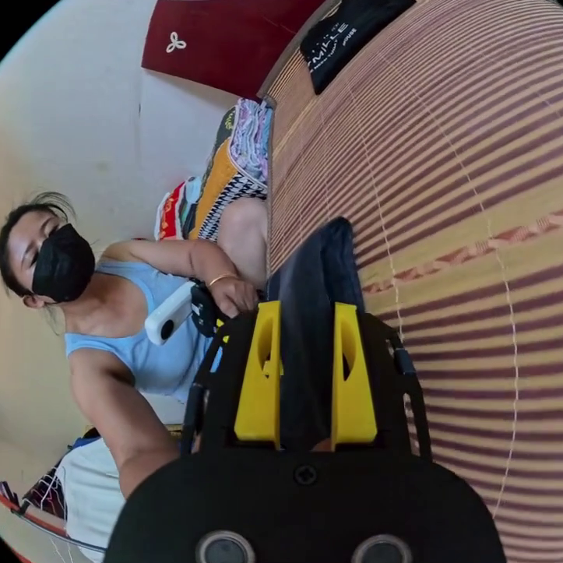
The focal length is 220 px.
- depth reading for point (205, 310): 44.5 centimeters
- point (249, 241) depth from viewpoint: 63.3 centimeters
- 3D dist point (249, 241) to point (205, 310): 26.3 centimeters
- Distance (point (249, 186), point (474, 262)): 69.4 centimeters
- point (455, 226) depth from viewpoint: 13.4 centimeters
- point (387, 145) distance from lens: 21.0 centimeters
